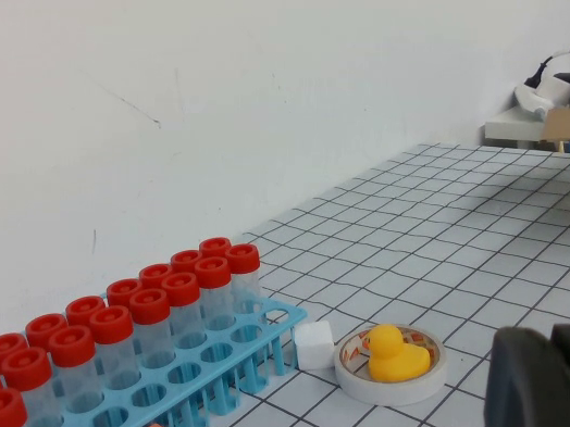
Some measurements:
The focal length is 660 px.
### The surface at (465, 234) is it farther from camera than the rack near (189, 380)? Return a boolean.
true

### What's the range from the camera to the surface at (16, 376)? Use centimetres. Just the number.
43.0

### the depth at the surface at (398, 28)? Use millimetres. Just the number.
1087

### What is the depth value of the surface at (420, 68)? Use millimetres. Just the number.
1164

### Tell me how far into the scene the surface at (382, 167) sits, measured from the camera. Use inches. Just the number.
45.3

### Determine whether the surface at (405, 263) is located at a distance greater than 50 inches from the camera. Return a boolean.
false

